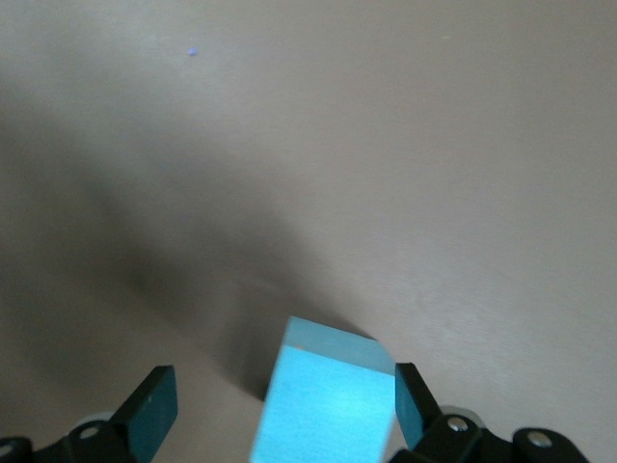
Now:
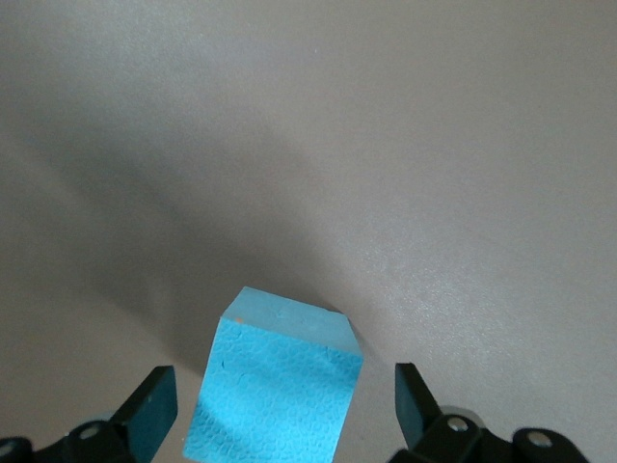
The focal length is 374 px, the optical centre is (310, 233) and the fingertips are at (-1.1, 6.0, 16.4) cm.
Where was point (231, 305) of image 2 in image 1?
[286, 333]
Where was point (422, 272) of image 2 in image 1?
[448, 304]
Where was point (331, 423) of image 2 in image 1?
[373, 434]
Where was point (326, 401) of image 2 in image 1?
[368, 415]
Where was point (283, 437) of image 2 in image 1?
[334, 446]
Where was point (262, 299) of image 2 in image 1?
[310, 328]
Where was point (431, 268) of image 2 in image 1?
[455, 301]
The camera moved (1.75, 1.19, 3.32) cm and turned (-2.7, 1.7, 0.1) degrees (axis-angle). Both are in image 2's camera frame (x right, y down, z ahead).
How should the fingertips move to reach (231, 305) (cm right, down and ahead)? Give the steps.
Match in image 1: (286, 333)
Lens distortion: small
Without the rotation = (286, 333) rotated by (2.7, -1.7, -0.1) degrees = (275, 315)
Disparity in x = 275 − 231 = 44 px
Pixels from centre = 275 − 310 = -35 px
Depth = (focal length × move right − pixels from centre × move ahead) ÷ disparity = (374 × 1.75 − (-35) × 3.32) ÷ 44 = (654.5 − (-116.2)) ÷ 44 = 770.7 ÷ 44 = 17.5 cm
Right of the camera = (x − centre x) × depth ÷ focal length = (231 − 310) × 17.5 ÷ 374 = -3.7 cm
Down from the camera = (y − centre y) × depth ÷ focal length = (305 − 233) × 17.5 ÷ 374 = 3.4 cm
From the fingertips = (right, down, depth) − fingertips = (-3.7, 3.4, 17.5) − (-1.1, 6.0, 16.4) = (-2.6, -2.6, 1.1) cm
Between the fingers? no
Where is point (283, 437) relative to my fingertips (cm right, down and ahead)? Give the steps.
Match in image 1: (334, 446)
Lens distortion: small
Without the rotation = (334, 446) rotated by (2.7, -1.7, -0.1) degrees = (323, 423)
Disparity in x = 323 − 283 = 40 px
Pixels from centre = 323 − 310 = 13 px
Depth = (focal length × move right − pixels from centre × move ahead) ÷ disparity = (374 × 1.75 − 13 × 3.32) ÷ 40 = (654.5 − 43.16) ÷ 40 = 611.34 ÷ 40 = 15.3 cm
Right of the camera = (x − centre x) × depth ÷ focal length = (283 − 310) × 15.3 ÷ 374 = -1.1 cm
Down from the camera = (y − centre y) × depth ÷ focal length = (437 − 233) × 15.3 ÷ 374 = 8.3 cm
From the fingertips = (right, down, depth) − fingertips = (-1.1, 8.3, 15.3) − (-1.1, 6.0, 16.4) = (0.0, 2.3, -1.1) cm
Between the fingers? no
